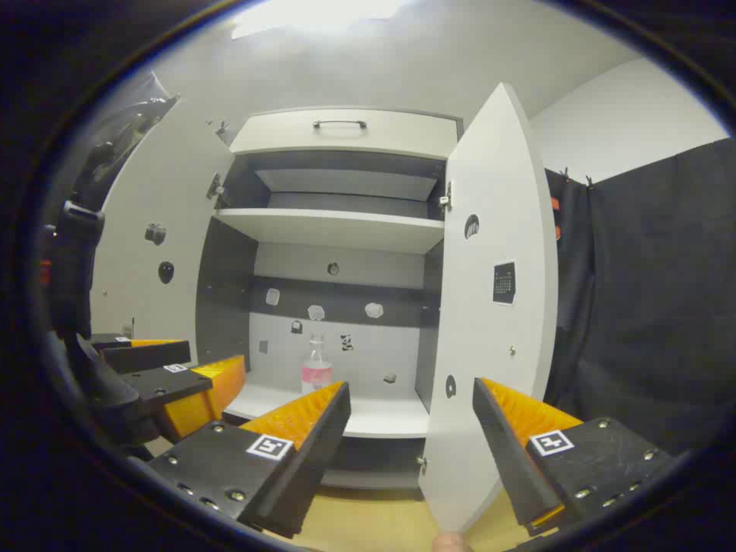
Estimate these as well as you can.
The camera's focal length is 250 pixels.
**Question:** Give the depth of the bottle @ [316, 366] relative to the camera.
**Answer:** 39.0 cm

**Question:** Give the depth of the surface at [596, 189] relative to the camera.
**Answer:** 69.1 cm

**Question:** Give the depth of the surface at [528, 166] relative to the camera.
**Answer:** 15.5 cm

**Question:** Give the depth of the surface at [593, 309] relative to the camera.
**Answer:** 66.4 cm

